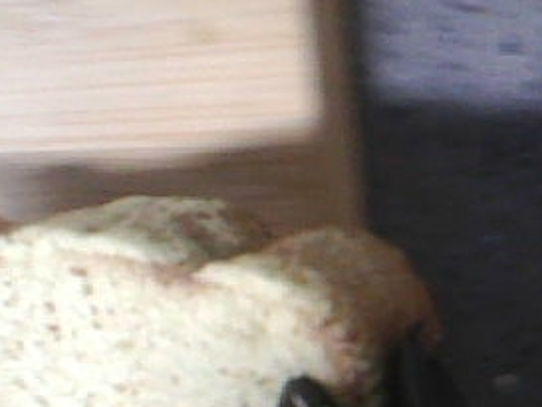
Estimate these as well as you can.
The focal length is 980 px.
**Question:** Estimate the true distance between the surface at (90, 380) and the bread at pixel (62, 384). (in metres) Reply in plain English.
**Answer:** The direct distance between the surface at (90, 380) and the bread at pixel (62, 384) works out to 0.007 metres.

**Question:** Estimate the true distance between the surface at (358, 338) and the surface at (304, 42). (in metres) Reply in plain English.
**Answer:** The direct distance between the surface at (358, 338) and the surface at (304, 42) works out to 0.085 metres.

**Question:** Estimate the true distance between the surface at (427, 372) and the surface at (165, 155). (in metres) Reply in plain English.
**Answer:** The direct distance between the surface at (427, 372) and the surface at (165, 155) works out to 0.100 metres.

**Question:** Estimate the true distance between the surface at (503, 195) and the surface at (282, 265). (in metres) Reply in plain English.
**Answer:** The direct distance between the surface at (503, 195) and the surface at (282, 265) works out to 0.080 metres.

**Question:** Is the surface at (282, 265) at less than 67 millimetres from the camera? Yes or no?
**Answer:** No.

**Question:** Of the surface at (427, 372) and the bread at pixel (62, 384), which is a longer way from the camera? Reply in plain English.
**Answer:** As for the surface at (427, 372) and the bread at pixel (62, 384), the farther away is the bread at pixel (62, 384).

